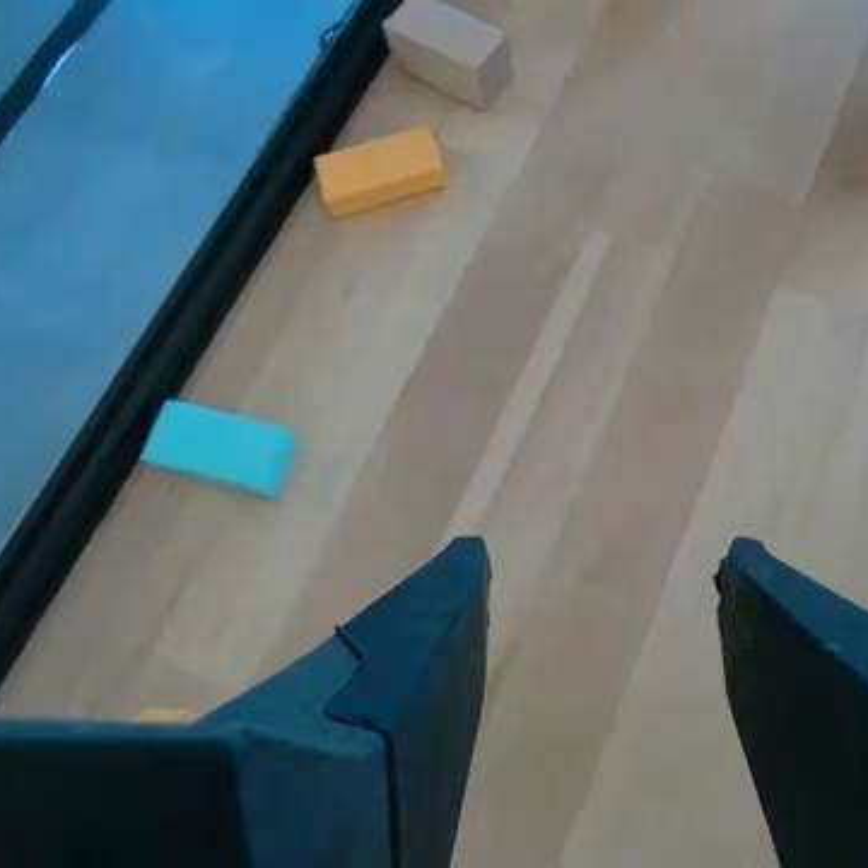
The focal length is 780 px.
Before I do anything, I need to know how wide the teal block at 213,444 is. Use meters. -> 0.030
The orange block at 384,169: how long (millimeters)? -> 62
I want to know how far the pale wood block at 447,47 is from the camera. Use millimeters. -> 403
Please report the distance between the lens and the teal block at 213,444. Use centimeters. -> 34.6
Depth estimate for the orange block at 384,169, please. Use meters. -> 0.394
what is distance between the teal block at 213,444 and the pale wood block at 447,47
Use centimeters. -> 23.5
